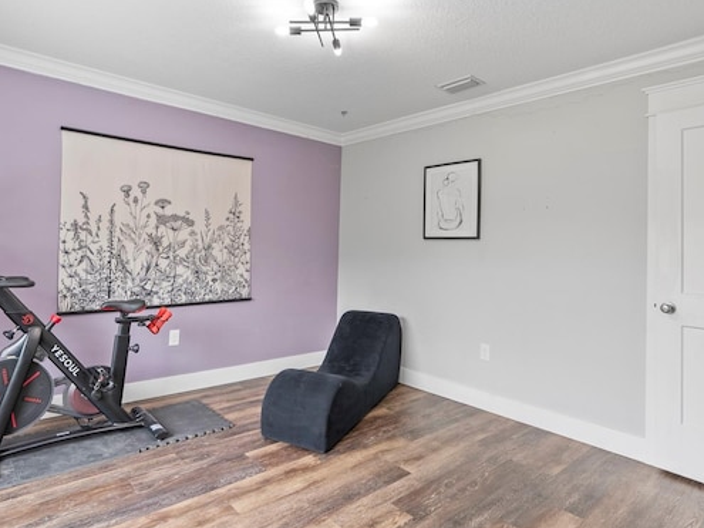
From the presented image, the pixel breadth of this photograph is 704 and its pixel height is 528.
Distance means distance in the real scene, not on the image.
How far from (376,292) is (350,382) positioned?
1517 mm

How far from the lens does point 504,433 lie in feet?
9.99

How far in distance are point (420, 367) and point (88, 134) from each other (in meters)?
3.26

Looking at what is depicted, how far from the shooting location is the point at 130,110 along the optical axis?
10.7 feet

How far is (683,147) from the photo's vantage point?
2518mm

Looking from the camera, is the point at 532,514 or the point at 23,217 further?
the point at 23,217

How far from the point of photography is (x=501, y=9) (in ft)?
7.12

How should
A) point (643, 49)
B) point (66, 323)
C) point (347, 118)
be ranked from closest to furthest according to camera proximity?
point (643, 49) → point (66, 323) → point (347, 118)

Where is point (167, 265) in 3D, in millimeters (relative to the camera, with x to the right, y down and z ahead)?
(-1505, 9, 3495)

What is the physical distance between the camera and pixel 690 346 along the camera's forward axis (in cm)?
252

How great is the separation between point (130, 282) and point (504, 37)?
307 cm

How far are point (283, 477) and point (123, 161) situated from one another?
2528 millimetres

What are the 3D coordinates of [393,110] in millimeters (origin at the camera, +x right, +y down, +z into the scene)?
(358, -1350, 3788)

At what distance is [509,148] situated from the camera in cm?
334

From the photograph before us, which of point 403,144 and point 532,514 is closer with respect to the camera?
point 532,514

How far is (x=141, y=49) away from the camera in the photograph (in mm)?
2645

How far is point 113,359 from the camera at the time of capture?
9.29 ft

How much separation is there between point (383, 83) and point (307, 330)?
253 centimetres

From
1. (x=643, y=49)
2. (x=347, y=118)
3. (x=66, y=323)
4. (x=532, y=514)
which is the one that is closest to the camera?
(x=532, y=514)

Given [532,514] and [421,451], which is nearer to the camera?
[532,514]

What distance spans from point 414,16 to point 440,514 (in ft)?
8.13

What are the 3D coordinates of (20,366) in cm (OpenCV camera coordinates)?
(-183, 56, 237)

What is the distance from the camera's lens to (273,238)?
420cm
